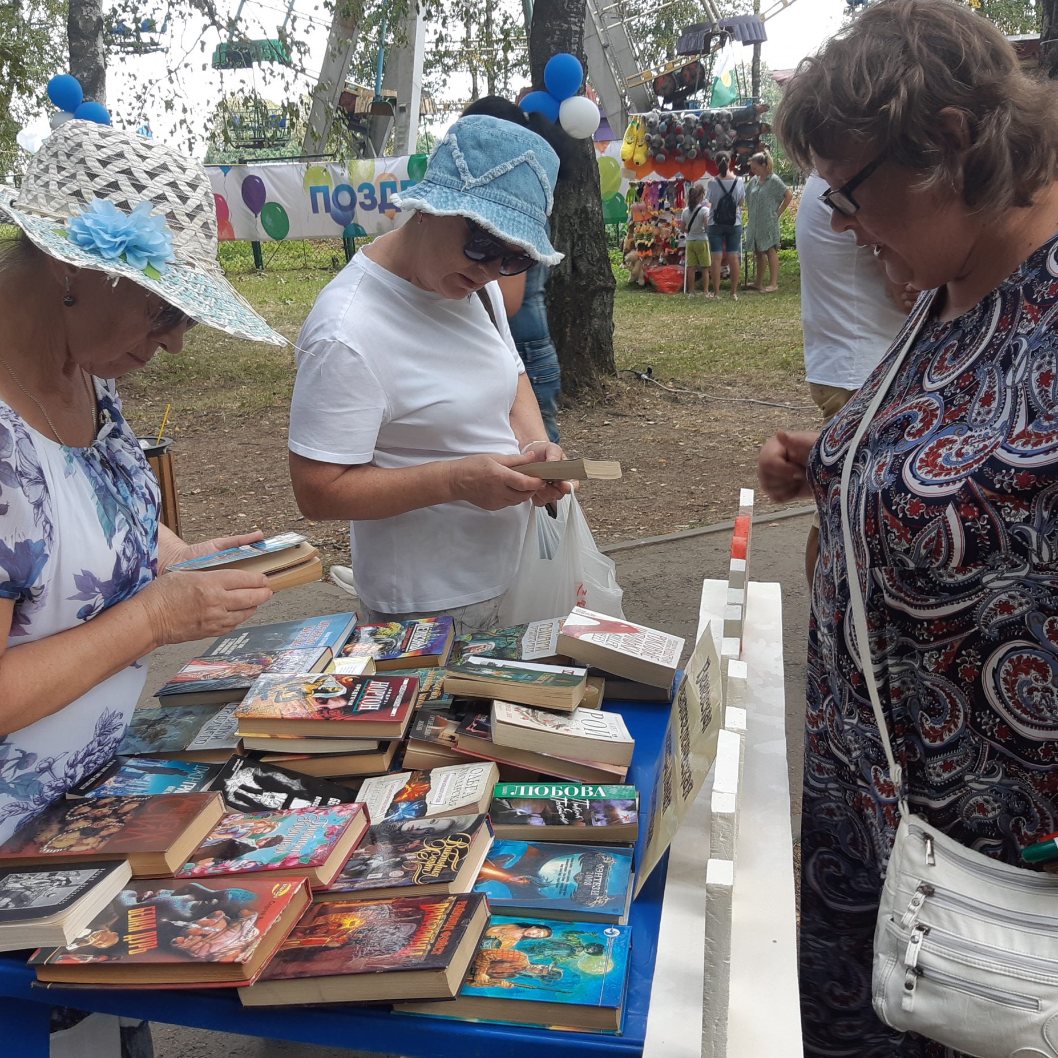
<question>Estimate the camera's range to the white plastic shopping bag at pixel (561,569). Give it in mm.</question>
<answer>1941 mm</answer>
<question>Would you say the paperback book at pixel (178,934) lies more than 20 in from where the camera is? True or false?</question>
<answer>true</answer>
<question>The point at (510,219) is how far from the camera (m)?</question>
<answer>1.708 m</answer>
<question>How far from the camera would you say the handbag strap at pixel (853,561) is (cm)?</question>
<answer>128.8 cm</answer>
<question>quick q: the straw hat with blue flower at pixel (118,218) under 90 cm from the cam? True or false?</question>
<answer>false</answer>
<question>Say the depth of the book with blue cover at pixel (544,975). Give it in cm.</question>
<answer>115.3 cm</answer>
